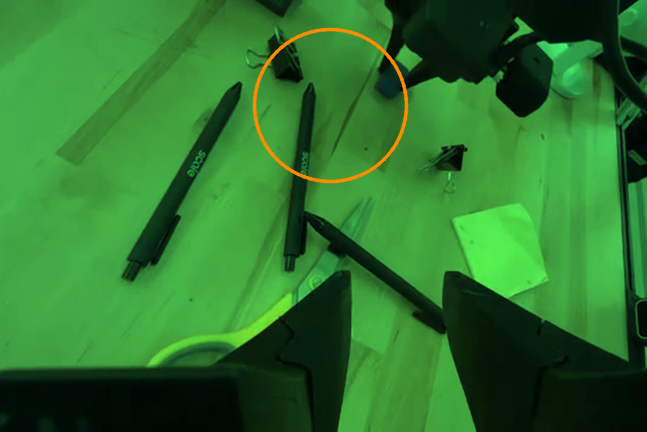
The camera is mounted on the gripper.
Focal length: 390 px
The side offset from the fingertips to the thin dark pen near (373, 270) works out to 0.4 centimetres left.
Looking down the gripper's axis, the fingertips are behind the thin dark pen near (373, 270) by 13.8 centimetres.
